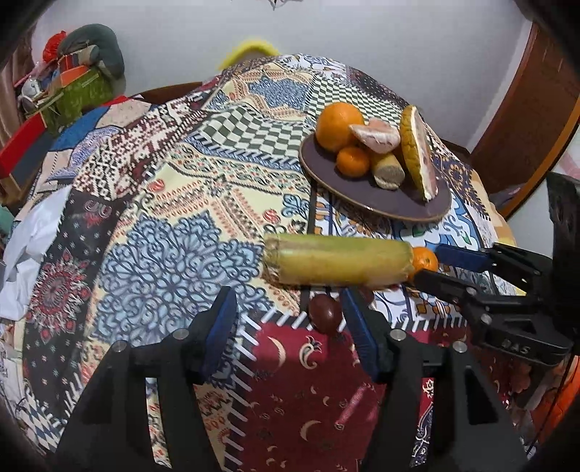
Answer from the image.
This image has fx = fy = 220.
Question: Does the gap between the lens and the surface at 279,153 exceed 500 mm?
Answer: No.

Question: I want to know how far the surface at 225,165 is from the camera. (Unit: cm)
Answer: Around 21 cm.

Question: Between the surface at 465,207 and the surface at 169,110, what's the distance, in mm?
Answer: Around 454 mm.

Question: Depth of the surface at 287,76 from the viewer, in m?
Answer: Around 0.40 m.

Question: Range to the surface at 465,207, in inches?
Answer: Around 9 in.

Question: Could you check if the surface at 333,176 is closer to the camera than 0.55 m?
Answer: Yes.

